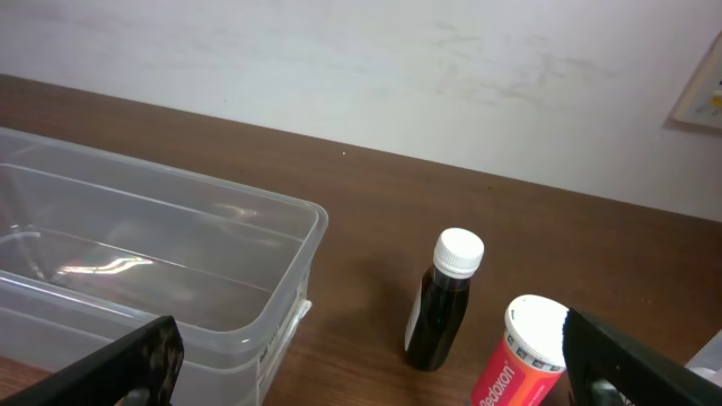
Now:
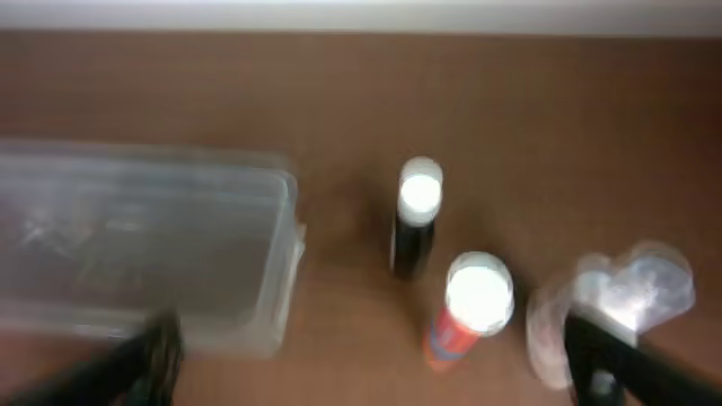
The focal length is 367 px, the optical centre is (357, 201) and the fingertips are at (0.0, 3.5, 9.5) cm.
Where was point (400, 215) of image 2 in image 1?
[437, 264]
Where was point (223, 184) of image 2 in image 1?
[249, 210]
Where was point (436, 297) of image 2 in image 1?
[453, 390]
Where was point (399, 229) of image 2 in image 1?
[430, 287]
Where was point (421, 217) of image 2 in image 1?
[462, 265]
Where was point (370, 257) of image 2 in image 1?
[379, 341]
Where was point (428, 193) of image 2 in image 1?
[470, 244]
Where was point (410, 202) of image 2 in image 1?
[450, 247]
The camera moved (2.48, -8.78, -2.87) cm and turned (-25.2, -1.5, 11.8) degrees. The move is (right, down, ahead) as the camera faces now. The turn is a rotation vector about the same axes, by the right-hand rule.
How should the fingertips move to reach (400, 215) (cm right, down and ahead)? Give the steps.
Match in image 1: (437, 264)
Lens distortion: small
With the camera's turn undone = (437, 264) rotated by (25.2, 1.5, -11.8) degrees = (444, 81)
Disparity in y = 81 - 215 = -134 px
Pixels from centre = 81 - 201 = -120 px
Depth = (focal length × move down - pixels from centre × move ahead) / disparity = (367 × (-8.78) - (-120) × (-2.87)) / (-134) = (-3222.26 - 344.4) / (-134) = -3566.66 / (-134) = 26.6 cm
Right of the camera = (x - centre x) × depth / focal length = (400 - 357) × 26.6 / 367 = 3.1 cm
Down from the camera = (y - centre y) × depth / focal length = (215 - 201) × 26.6 / 367 = 1.0 cm
Offset = (right, down, depth) - fingertips = (3.1, 1.0, 26.6) - (0.0, 3.5, 9.5) = (3.1, -2.5, 17.1) cm
Between the fingers? no
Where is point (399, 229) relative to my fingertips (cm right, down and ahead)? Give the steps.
Match in image 1: (430, 287)
Lens distortion: small
With the camera's turn undone = (430, 287) rotated by (25.2, 1.5, -11.8) degrees = (440, 106)
Disparity in y = 106 - 229 = -123 px
Pixels from centre = 106 - 201 = -95 px
Depth = (focal length × move down - pixels from centre × move ahead) / disparity = (367 × (-8.78) - (-95) × (-2.87)) / (-123) = (-3222.26 - 272.65) / (-123) = -3494.91 / (-123) = 28.4 cm
Right of the camera = (x - centre x) × depth / focal length = (399 - 357) × 28.4 / 367 = 3.3 cm
Down from the camera = (y - centre y) × depth / focal length = (229 - 201) × 28.4 / 367 = 2.2 cm
Offset = (right, down, depth) - fingertips = (3.3, 2.2, 28.4) - (0.0, 3.5, 9.5) = (3.3, -1.3, 18.9) cm
Between the fingers? no
